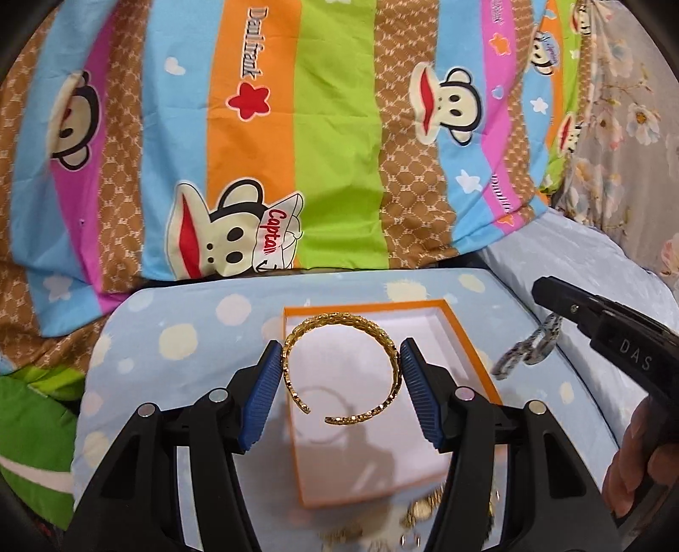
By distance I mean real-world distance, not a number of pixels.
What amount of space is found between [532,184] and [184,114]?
79.6cm

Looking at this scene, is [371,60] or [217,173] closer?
[217,173]

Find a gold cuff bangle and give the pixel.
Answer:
(340, 369)

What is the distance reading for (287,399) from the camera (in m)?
0.225

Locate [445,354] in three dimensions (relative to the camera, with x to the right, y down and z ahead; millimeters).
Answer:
(129, 95, 289)

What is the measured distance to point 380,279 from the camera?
0.391 m

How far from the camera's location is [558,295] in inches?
4.80

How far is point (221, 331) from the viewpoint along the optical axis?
27.8 cm

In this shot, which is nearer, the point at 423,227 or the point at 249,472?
the point at 249,472

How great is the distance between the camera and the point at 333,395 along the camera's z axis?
23.8cm

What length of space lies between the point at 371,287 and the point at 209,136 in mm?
317

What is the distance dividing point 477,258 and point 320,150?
14.07 inches

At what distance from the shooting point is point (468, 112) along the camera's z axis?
0.433 meters

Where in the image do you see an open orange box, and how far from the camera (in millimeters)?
[464,341], 278 millimeters

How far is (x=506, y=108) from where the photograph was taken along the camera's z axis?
1.531 ft

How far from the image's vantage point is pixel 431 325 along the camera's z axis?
0.324m

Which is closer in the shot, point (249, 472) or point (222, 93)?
point (249, 472)

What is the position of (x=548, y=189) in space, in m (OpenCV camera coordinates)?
(0.775, -0.323, 0.698)

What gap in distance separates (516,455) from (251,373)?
0.295ft

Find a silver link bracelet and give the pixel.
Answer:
(531,348)

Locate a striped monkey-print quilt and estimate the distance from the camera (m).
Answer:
(255, 127), 0.323 m
